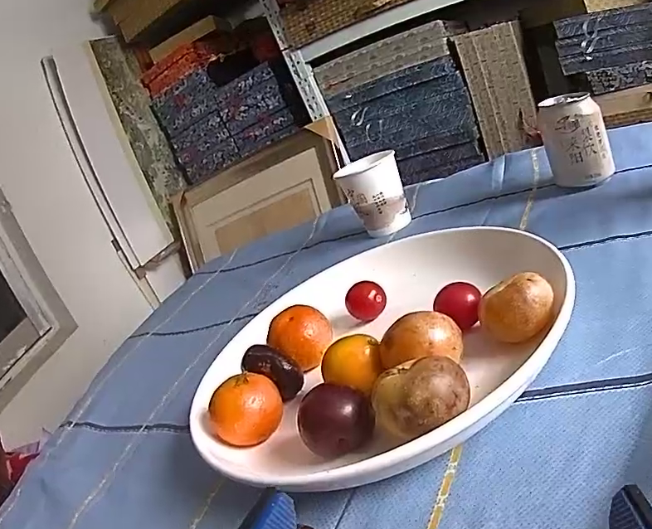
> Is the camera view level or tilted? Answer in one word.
Tilted
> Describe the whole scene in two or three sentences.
A white oval dish holding orange, red, brownish and dark purple fruits sits on a table covered with a blue cloth. A paper cup and a drink can stand behind the dish. In the background are shelves stacked with patterned boxes, next to a white wall.
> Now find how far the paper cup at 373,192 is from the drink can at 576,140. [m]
Around 0.22 m, point to point.
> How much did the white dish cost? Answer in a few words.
Can't tell from the photo.
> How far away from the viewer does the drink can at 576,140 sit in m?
0.43 m.
